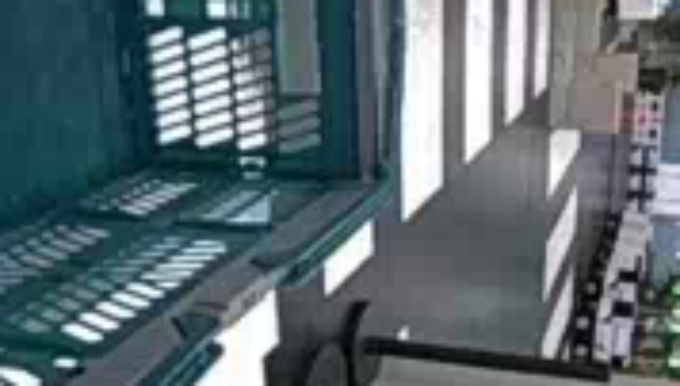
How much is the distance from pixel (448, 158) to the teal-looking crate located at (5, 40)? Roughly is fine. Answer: It's about 3.5 m.
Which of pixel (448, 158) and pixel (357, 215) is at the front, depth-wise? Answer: I'd say pixel (357, 215).
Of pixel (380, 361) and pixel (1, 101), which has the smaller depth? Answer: That would be pixel (1, 101).
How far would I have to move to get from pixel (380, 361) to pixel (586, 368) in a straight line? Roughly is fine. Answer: Somewhere around 0.8 m.
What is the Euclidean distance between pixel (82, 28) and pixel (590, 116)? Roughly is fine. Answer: Looks like 6.4 m.
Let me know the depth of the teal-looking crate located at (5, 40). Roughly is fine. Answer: Somewhere near 0.4 m.
